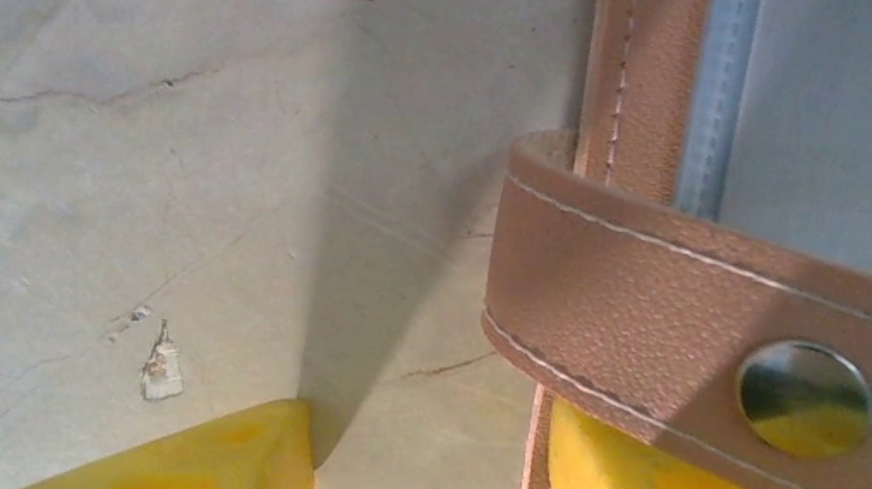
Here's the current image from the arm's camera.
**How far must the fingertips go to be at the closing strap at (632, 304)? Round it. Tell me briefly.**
About 4 centimetres from the closing strap at (632, 304).

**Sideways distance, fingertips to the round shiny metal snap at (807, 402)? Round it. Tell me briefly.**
About 3 centimetres to the right.

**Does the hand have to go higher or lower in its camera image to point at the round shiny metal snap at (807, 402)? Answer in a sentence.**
Move the hand up.

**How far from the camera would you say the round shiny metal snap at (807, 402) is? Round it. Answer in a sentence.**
Its depth is about 5 centimetres.

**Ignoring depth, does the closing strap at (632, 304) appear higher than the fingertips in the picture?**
Yes.

